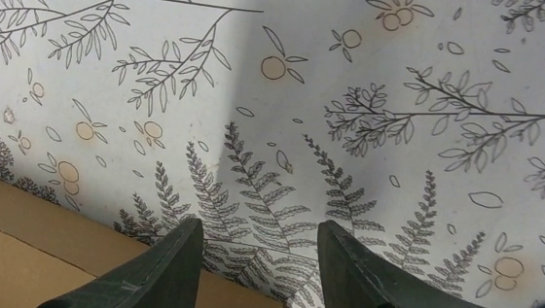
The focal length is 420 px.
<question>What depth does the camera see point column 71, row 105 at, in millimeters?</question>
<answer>175 millimeters from the camera.</answer>
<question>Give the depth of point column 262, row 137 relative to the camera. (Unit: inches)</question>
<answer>Roughly 6.1 inches from the viewpoint.</answer>
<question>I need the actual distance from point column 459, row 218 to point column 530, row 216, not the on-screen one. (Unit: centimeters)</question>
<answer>2.1 centimeters</answer>
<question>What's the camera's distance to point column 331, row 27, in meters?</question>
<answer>Close to 0.136 meters.</answer>
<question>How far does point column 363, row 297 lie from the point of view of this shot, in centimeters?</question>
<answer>8.2 centimeters or so.</answer>
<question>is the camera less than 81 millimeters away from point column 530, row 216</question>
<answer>No</answer>
